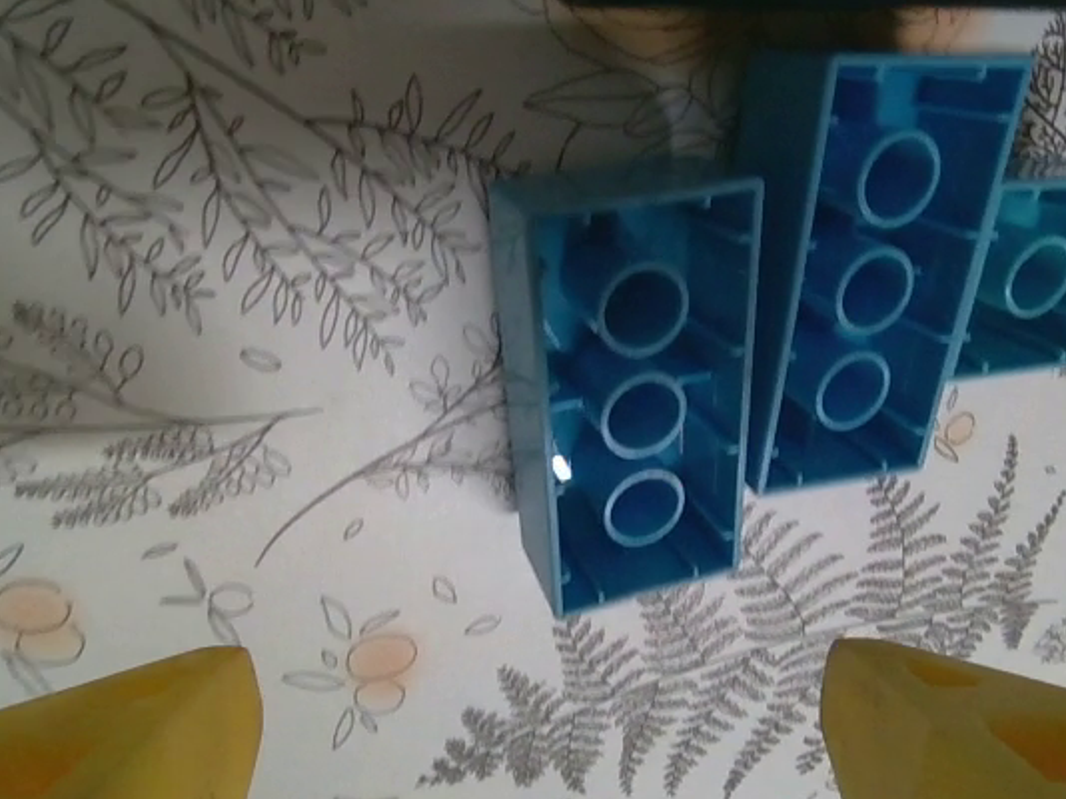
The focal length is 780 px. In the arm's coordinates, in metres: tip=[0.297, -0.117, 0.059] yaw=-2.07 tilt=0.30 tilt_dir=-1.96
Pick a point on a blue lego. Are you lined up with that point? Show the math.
Blue lego: at (875, 152)
Going straight down, the gripper lands at: (458, 491)
Offset right in the picture ≈ 0.053 m
Offset up in the picture ≈ 0.056 m
Picture right, in the arm's axes = (cos(yaw), sin(yaw)) = (cos(-2.07), sin(-2.07)) = (-0.479, -0.878)
Picture up, in the arm's axes = (-sin(yaw), cos(yaw)) = (0.878, -0.479)
Move = offset right × picture right + offset up × picture up = 0.053 × (-0.479, -0.878) + 0.056 × (0.878, -0.479) = (0.024, -0.073) m
New position = tip + move = (0.297, -0.117) + (0.024, -0.073) = (0.321, -0.190) m
Distance to move = √(0.024² + (-0.073)²) = 0.077 m
Lined up (within 0.02 m)? 0.077 ≥ 0.02, so no
